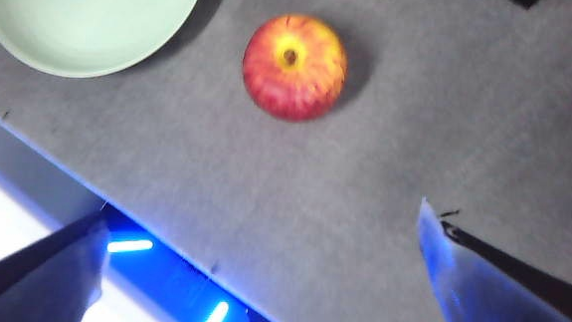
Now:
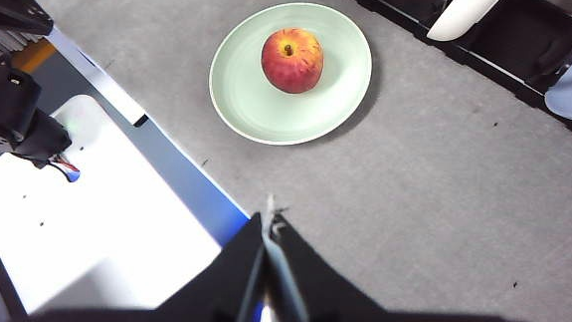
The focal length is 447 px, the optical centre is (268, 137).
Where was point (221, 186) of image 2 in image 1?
[35, 146]
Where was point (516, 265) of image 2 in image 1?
[425, 183]
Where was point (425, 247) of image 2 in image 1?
[313, 180]
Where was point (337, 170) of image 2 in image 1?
[190, 96]
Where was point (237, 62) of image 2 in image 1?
out of view
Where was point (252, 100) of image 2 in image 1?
[51, 10]
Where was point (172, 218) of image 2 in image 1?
out of view
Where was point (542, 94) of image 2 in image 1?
out of view
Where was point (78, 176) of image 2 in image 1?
out of view
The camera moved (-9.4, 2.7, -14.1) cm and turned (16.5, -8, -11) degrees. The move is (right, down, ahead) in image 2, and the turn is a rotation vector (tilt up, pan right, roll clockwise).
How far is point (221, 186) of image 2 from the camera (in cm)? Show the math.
In image 1: (35, 146)
Lens distortion: small
Without the rotation = (35, 146) rotated by (-16.5, 8, 11) degrees = (93, 235)
Parallax in x = 93 − 221 = -128 px
Pixels from centre = 93 − 268 = -175 px
Depth = (focal length × move right − pixels from centre × move ahead) / parallax = (447 × (-9.4) − (-175) × (-14.1)) / (-128) = (-4201.8 − 2467.5) / (-128) = -6669.3 / (-128) = 52.1 cm
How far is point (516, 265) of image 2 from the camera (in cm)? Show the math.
In image 1: (425, 183)
Lens distortion: small
Without the rotation = (425, 183) rotated by (-16.5, 8, 11) degrees = (490, 370)
Parallax in y = 370 − 265 = 105 px
Pixels from centre = 370 − 137 = 233 px
Depth = (focal length × move down − pixels from centre × move ahead) / parallax = (447 × 2.7 − 233 × (-14.1)) / 105 = (1206.9 − (-3285.3)) / 105 = 4492.2 / 105 = 42.8 cm
